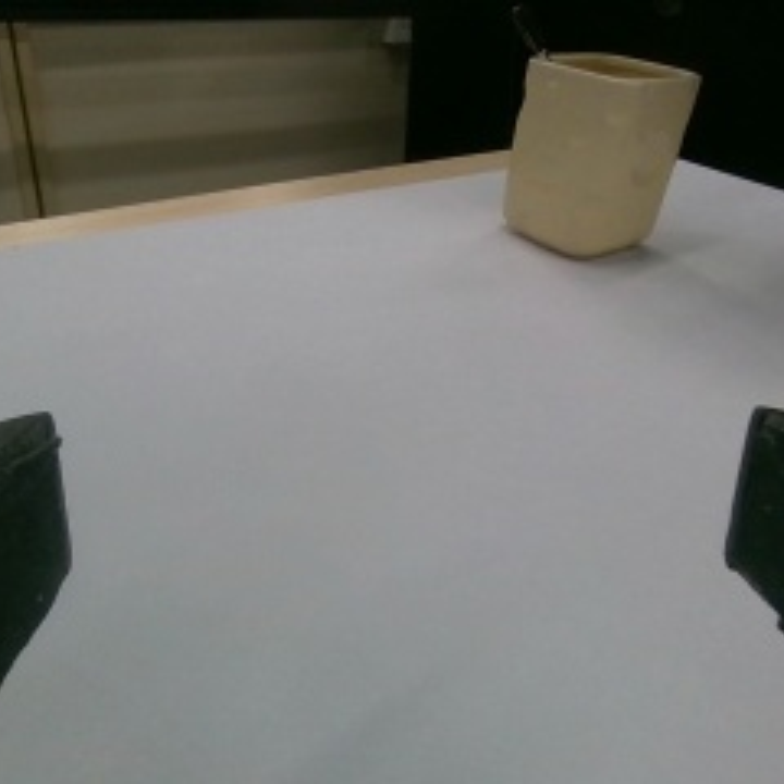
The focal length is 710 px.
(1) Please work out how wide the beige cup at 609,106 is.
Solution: 9.8 centimeters.
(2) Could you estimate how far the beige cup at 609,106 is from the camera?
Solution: 39.8 centimeters.
